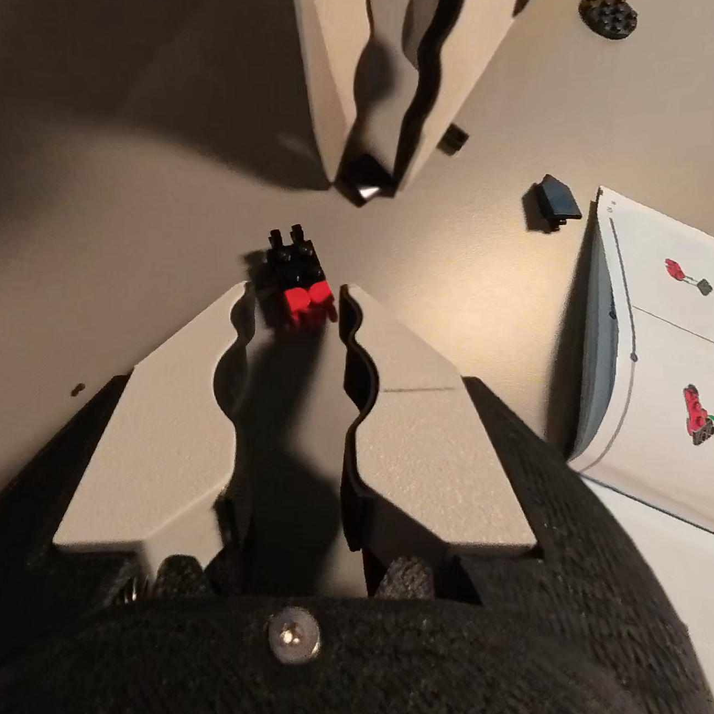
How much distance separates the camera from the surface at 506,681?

Estimated at 5.2 cm.

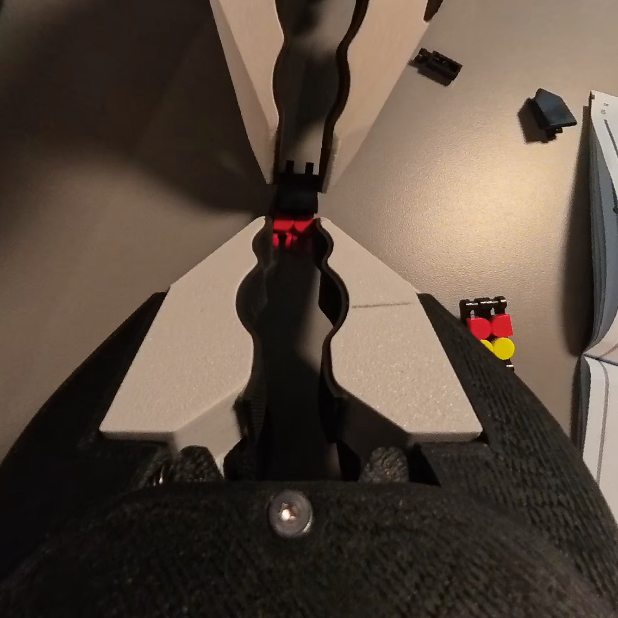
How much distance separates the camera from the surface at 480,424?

Estimated at 7.0 cm.

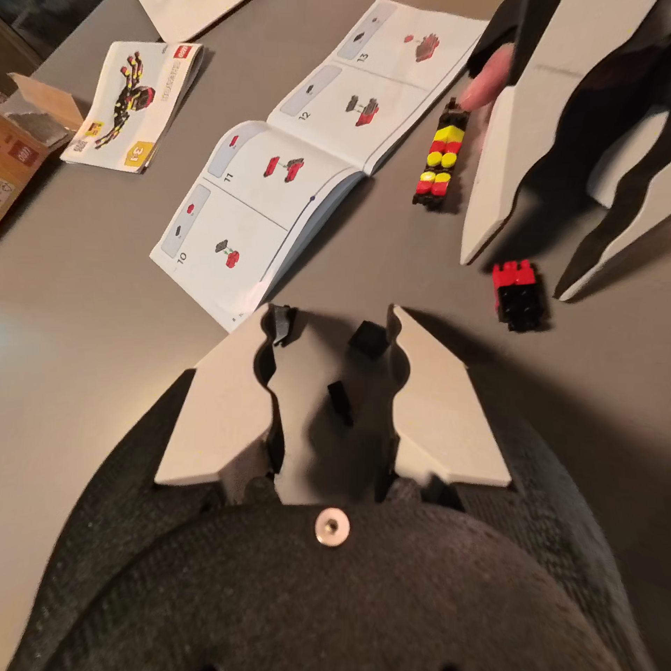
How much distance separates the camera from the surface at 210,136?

Estimated at 22.9 cm.

